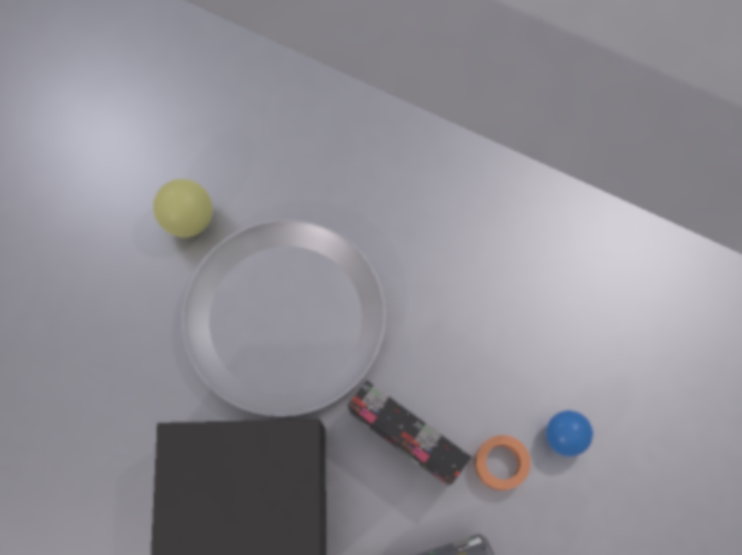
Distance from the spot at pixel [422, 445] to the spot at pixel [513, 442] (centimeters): 9 centimeters
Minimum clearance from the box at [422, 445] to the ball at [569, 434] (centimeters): 8 centimeters
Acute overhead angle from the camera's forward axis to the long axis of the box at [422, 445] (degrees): 50°
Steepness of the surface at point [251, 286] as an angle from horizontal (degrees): 0°
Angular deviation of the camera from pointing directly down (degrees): 18°
